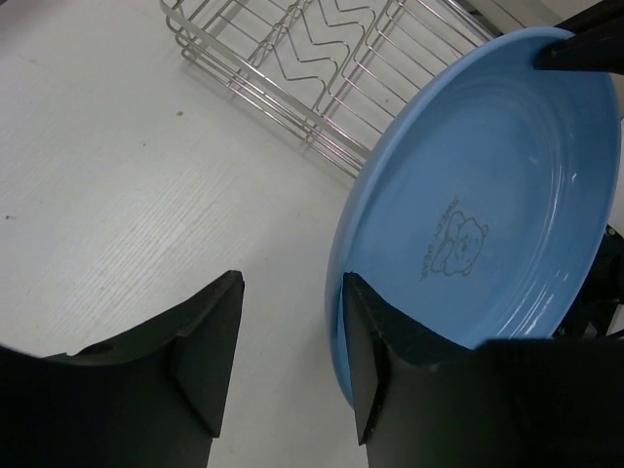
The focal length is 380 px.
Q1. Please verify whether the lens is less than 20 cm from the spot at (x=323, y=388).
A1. no

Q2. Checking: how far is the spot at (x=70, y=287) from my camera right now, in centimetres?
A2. about 38.5 cm

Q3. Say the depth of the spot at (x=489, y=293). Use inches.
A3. about 9.1 in

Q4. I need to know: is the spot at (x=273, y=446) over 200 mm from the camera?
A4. yes

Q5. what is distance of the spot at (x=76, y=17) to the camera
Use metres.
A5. about 0.430 m

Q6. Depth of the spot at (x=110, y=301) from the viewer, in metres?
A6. about 0.392 m

